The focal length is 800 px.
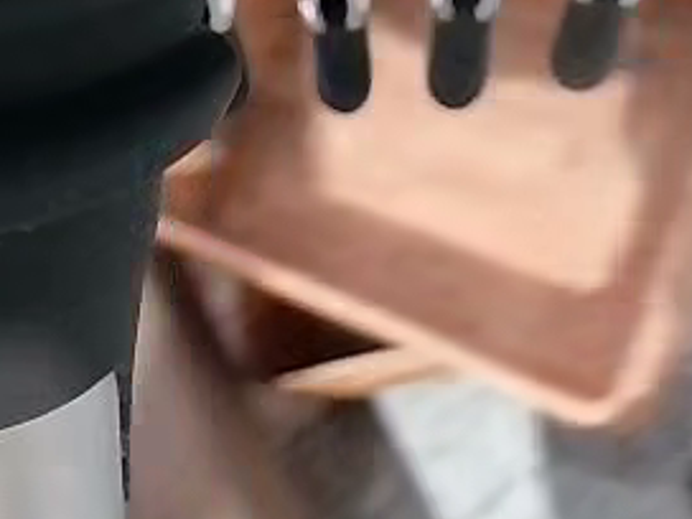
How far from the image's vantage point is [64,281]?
0.064 m

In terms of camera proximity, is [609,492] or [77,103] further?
[609,492]

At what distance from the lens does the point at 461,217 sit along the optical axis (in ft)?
1.981

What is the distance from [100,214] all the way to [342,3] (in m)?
0.130

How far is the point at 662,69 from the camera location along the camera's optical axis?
1.845 feet

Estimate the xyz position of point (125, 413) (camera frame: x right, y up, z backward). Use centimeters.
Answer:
(-2.2, -1.5, -7.9)

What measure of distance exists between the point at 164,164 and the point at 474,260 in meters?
0.540

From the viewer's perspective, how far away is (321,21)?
0.604ft

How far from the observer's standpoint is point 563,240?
0.568m

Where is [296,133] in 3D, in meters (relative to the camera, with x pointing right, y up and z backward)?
(-0.042, 0.105, -0.680)

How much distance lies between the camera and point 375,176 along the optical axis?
642 mm

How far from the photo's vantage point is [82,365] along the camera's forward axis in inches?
2.70

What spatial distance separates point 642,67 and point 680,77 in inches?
1.05

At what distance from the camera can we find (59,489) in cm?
7.2

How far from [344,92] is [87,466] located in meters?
0.152

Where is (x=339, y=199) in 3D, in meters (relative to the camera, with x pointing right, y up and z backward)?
(-0.005, 0.048, -0.649)

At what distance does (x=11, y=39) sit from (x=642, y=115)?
1.852 feet

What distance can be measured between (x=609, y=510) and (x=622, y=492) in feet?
0.055

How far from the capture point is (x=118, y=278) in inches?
2.69
